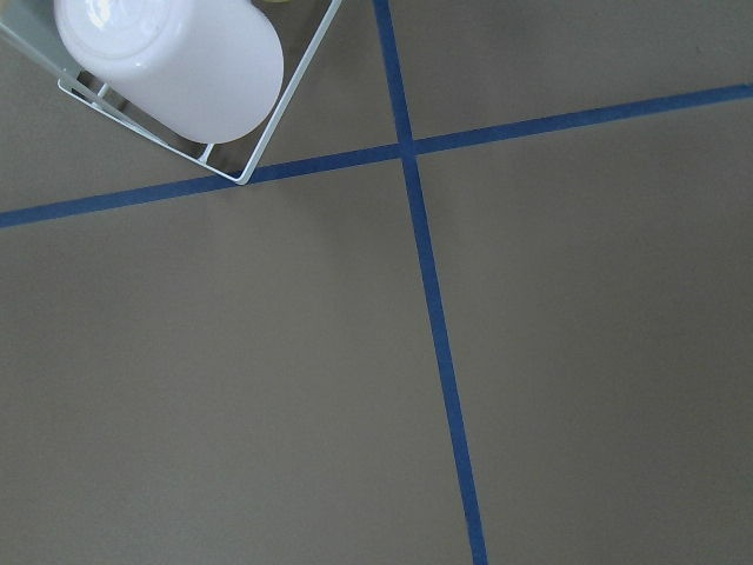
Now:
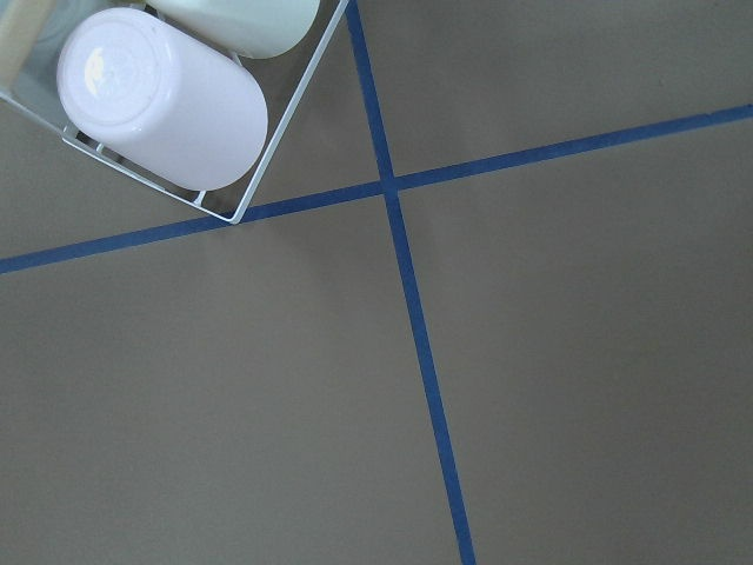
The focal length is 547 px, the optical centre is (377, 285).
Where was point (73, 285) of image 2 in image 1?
[68, 244]
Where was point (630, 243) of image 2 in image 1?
[658, 218]
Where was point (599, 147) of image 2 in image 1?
[631, 116]
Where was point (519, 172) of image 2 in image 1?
[545, 139]
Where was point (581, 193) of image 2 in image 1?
[610, 164]
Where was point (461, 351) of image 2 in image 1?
[477, 327]
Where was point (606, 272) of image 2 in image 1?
[632, 249]
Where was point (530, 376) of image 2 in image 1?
[547, 354]
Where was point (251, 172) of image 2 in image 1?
[261, 127]
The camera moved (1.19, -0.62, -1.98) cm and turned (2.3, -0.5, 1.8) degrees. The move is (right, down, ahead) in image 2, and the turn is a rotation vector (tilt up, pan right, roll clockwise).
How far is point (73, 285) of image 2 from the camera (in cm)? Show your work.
In image 1: (68, 244)
Lens distortion: small
Without the rotation = (68, 244) rotated by (-2.3, 0.5, -1.8) degrees = (74, 276)
Shift in y = 276 - 285 = -9 px, too small to triangulate
Depth: about 38.2 cm
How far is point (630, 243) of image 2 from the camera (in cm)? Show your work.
In image 1: (658, 218)
Lens distortion: small
Without the rotation = (658, 218) rotated by (-2.3, 0.5, -1.8) degrees = (661, 231)
Shift in x = 661 - 630 = 31 px
Pixels from centre = 661 - 377 = 284 px
Depth = (focal length * move right - pixels from centre * move ahead) / shift = (547 * 1.19 - 284 * (-1.98)) / 31 = (650.93 - (-562.32)) / 31 = 1213.25 / 31 = 39.1 cm
